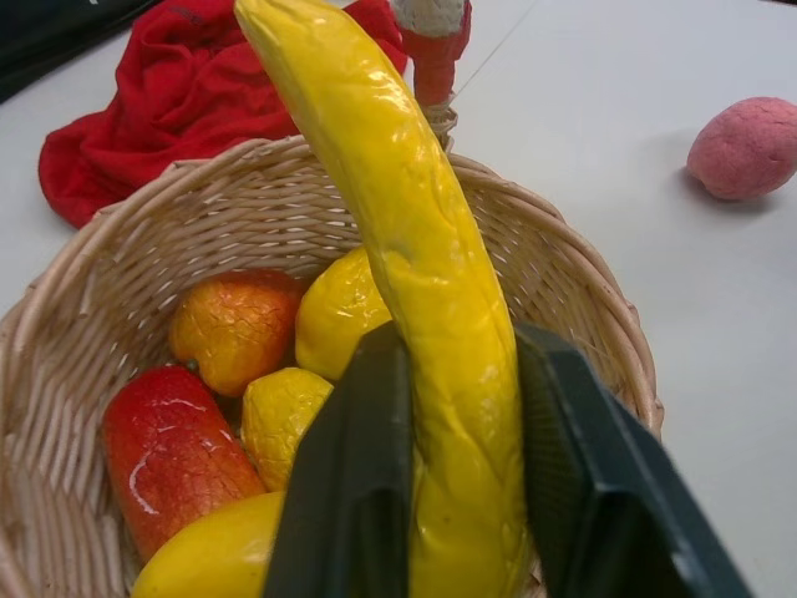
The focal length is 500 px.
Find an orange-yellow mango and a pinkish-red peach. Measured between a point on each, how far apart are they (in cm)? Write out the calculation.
Orange-yellow mango: pixel (238, 327), depth ≈ 20.8 cm
Pinkish-red peach: pixel (747, 148), depth ≈ 28.2 cm
Gap in the image plane ≈ 28.8 cm
Depth gap = 28.2 - 20.8 = 7.4 cm
Straight-line distance = √(gap in the image plane² + depth gap²) = √(28.8² + 7.4²) = 29.7 cm
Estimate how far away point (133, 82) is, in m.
0.36
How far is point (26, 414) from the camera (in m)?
0.16
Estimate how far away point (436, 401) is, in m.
0.07
